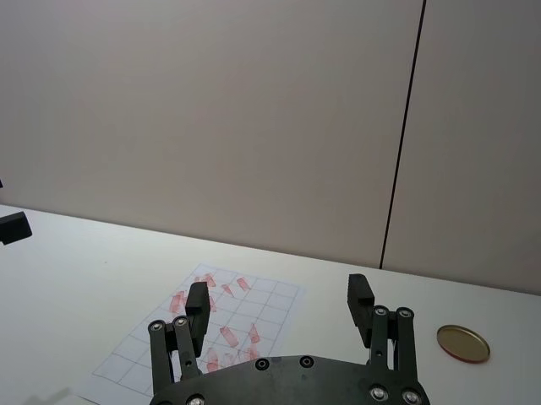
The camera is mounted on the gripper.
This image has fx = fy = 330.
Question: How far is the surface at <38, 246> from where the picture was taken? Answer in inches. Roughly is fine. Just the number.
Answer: 26

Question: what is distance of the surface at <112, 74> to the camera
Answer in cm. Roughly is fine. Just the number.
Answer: 63

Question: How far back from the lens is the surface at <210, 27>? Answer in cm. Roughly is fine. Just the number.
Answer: 55

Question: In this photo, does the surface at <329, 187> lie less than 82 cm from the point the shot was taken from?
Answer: Yes.

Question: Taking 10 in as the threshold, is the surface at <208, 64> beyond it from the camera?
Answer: Yes.

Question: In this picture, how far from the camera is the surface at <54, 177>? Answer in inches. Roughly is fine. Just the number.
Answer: 30

